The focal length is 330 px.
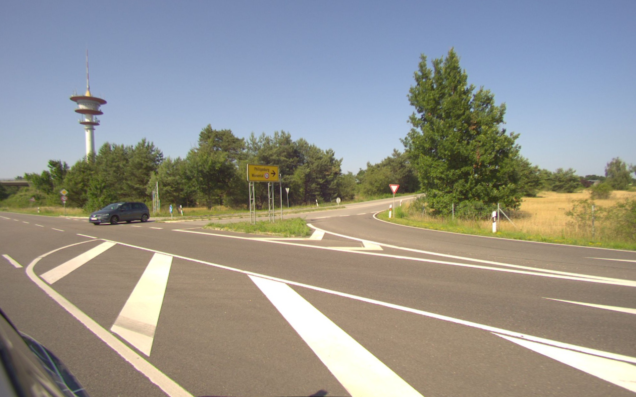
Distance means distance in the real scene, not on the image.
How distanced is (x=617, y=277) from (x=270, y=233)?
11.1 meters

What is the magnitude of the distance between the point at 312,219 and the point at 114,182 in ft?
145

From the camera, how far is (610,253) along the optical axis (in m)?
8.90

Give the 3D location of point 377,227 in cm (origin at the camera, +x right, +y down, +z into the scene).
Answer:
(356, 162, 1838)

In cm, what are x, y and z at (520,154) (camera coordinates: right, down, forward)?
(1197, -245, 1908)

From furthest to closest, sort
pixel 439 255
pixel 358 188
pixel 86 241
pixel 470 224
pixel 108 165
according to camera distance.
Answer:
pixel 358 188 → pixel 108 165 → pixel 470 224 → pixel 86 241 → pixel 439 255

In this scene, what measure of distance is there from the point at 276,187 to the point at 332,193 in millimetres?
16551

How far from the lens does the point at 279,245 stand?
11.0m

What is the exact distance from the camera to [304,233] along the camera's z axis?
46.9 ft

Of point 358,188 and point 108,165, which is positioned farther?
point 358,188

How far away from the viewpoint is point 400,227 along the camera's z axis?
731 inches

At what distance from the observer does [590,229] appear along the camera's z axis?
43.9 ft

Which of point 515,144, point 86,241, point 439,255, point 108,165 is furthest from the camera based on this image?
point 108,165

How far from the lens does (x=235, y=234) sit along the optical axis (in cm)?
1501

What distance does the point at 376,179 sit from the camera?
208 feet

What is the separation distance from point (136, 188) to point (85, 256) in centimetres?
4727

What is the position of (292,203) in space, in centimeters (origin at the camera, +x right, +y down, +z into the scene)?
(-305, 91, 5019)

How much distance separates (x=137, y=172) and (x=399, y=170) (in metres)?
51.8

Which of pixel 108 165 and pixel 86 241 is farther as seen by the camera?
pixel 108 165

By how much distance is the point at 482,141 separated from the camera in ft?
70.6

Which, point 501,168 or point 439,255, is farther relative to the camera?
point 501,168

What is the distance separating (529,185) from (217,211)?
99.6 feet

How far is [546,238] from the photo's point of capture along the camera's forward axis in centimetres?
1196
